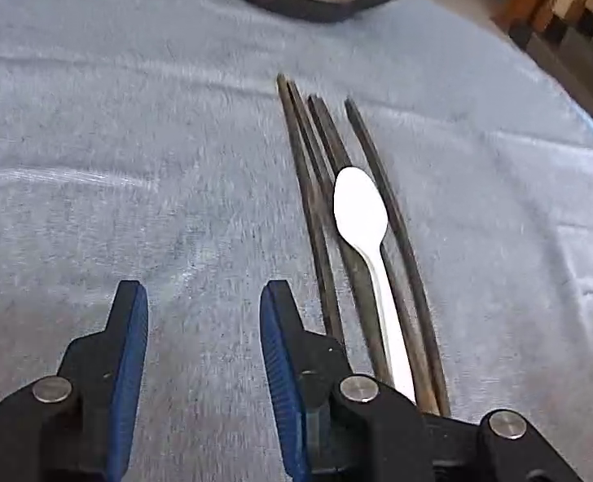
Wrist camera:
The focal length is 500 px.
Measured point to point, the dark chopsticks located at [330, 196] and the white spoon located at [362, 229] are 2.8 cm apart.
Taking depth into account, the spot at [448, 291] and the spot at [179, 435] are 16.5 cm apart.
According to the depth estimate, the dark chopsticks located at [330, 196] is 28.4 cm from the camera.
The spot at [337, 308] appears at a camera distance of 23.5 cm.
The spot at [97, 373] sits 9.2 cm from the camera.
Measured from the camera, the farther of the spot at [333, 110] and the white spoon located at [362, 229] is the spot at [333, 110].
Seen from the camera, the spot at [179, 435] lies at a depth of 17.2 cm.
